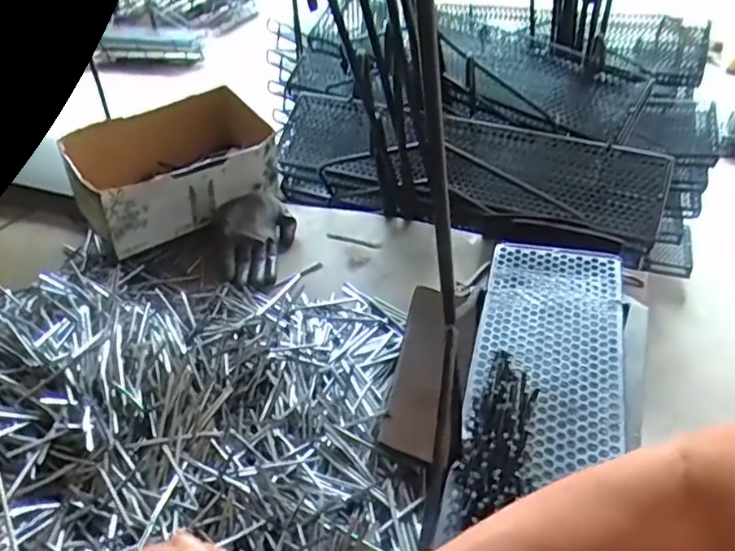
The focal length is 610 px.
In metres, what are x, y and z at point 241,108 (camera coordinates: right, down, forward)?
(-0.203, -0.270, 0.992)

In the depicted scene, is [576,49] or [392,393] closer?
[392,393]

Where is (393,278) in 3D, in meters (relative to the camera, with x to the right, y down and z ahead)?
(0.036, 0.004, 0.867)

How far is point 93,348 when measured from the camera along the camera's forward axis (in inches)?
25.07

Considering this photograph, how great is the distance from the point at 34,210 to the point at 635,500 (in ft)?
3.302

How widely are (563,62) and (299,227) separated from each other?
0.603 metres

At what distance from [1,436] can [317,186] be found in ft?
2.061

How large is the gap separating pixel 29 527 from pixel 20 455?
0.255 ft

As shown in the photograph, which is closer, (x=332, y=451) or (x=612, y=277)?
(x=332, y=451)

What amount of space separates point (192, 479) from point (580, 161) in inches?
28.77

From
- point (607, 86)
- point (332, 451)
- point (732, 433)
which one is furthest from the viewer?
point (607, 86)

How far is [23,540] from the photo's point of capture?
51.4 cm

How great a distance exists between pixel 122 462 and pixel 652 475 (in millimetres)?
455

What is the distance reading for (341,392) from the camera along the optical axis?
0.674 meters

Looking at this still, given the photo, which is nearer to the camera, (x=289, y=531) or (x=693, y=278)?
(x=289, y=531)

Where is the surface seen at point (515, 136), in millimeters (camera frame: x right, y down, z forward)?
(238, -222, 984)

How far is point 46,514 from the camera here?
1.762ft

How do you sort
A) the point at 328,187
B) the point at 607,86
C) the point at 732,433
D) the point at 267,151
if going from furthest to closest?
the point at 607,86
the point at 328,187
the point at 267,151
the point at 732,433

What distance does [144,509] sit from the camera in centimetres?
53.6

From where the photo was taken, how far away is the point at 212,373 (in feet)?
2.157

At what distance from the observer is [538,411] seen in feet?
1.864

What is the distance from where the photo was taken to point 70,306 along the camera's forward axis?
2.295 ft

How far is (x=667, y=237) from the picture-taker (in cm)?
152.2
